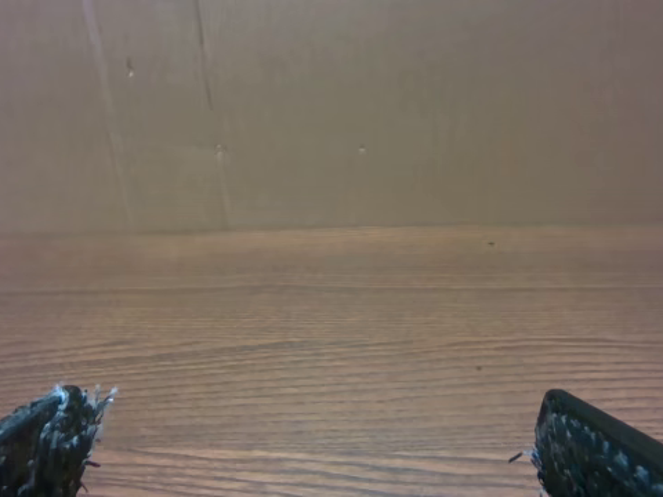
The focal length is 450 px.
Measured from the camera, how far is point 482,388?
13.62 inches

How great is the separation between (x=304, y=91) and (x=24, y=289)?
1.351 ft

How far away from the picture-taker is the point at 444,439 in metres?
0.304

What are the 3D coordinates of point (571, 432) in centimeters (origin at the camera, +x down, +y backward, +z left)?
(3.5, -8.5, -4.5)

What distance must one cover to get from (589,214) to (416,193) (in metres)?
0.237

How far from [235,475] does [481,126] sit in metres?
0.486

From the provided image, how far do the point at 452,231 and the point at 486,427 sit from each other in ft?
1.093

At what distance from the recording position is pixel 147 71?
55.9 cm

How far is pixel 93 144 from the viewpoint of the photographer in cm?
60.1

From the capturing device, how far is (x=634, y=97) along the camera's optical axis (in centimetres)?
55.0

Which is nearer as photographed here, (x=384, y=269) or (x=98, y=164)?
(x=384, y=269)

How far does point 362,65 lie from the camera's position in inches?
21.52

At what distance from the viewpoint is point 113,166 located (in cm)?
61.3

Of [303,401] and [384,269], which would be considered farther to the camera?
[384,269]

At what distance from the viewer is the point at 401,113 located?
56.9cm

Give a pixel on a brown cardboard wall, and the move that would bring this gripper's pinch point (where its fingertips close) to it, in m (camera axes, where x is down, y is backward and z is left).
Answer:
(437, 112), offset (-0.206, -0.472, -0.135)

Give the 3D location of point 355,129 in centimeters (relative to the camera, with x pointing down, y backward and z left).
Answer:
(-15.4, -57.9, -3.1)

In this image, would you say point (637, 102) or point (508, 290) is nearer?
point (508, 290)
